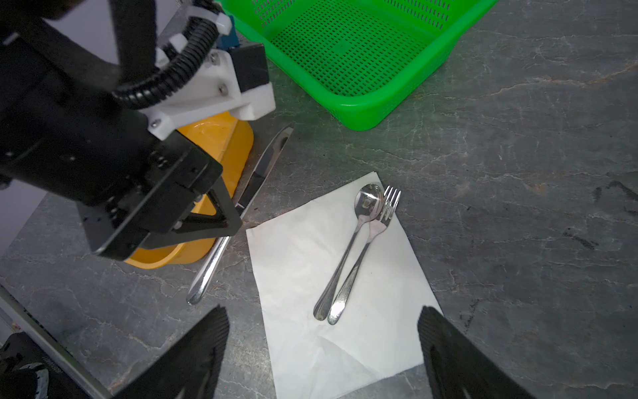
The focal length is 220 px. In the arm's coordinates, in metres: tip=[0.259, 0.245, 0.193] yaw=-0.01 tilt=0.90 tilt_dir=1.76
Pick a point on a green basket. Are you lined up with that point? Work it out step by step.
Green basket: at (363, 51)
Going straight down, the gripper lands at: (357, 303)
Error right in the picture ≈ 0.033 m
Error up in the picture ≈ 0.363 m
Picture right, in the arm's axes = (cos(yaw), sin(yaw)) = (cos(-0.01), sin(-0.01)) = (1.000, -0.010)
Picture up, in the arm's axes = (-sin(yaw), cos(yaw)) = (0.010, 1.000)
Move = error right * picture right + error up * picture up = 0.033 * (1.000, -0.010) + 0.363 * (0.010, 1.000) = (0.037, 0.363) m
Target = tip + move = (0.259, 0.245) + (0.037, 0.363) = (0.296, 0.608) m
Length of the move = sqrt(0.037^2 + 0.363^2) = 0.365 m
Lined up (within 0.02 m)? 0.365 >= 0.02, so no
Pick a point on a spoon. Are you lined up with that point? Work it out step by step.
Spoon: at (348, 252)
Going straight down, the gripper lands at: (357, 303)
Error right in the picture ≈ -0.008 m
Error up in the picture ≈ 0.054 m
Picture right, in the arm's axes = (cos(yaw), sin(yaw)) = (cos(-0.01), sin(-0.01)) = (1.000, -0.010)
Picture up, in the arm's axes = (-sin(yaw), cos(yaw)) = (0.010, 1.000)
Move = error right * picture right + error up * picture up = -0.008 * (1.000, -0.010) + 0.054 * (0.010, 1.000) = (-0.007, 0.054) m
Target = tip + move = (0.259, 0.245) + (-0.007, 0.054) = (0.252, 0.299) m
Length of the move = sqrt((-0.007)^2 + 0.054^2) = 0.054 m
Lined up (within 0.02 m)? 0.054 >= 0.02, so no
